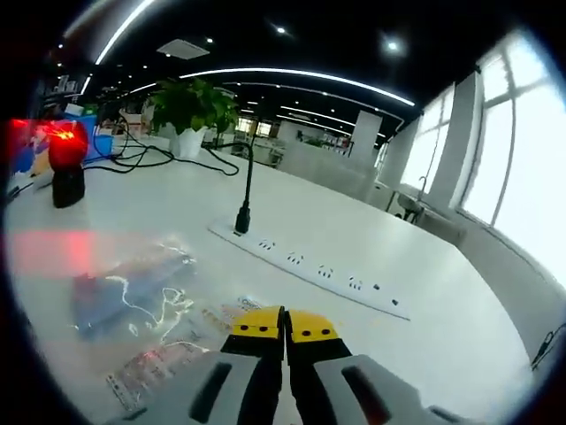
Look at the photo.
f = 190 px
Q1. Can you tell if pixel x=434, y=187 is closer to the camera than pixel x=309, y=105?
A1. Yes.

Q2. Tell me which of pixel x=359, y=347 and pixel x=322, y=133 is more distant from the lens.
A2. Pixel x=322, y=133.

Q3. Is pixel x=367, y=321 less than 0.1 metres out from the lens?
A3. No.

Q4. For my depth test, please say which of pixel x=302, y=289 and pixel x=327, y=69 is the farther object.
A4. Pixel x=327, y=69.

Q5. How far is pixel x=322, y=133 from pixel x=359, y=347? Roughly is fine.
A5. Around 5.0 metres.

